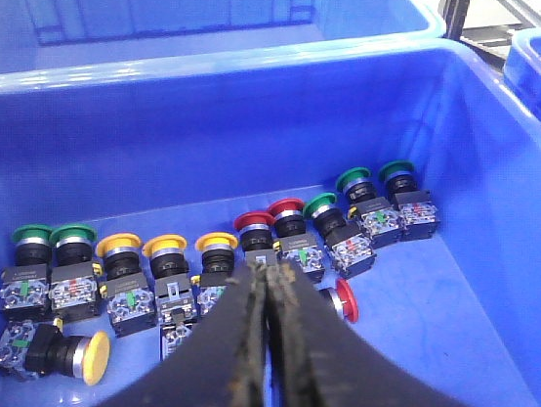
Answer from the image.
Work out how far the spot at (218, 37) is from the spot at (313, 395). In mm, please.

Approximately 663mm

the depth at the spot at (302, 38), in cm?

Approximately 67.5cm

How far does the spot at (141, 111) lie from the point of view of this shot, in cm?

Approximately 37.4cm

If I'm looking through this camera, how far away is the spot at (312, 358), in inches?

Approximately 2.9in

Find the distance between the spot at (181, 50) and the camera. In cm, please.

Approximately 64.3cm

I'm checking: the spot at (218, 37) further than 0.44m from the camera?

Yes

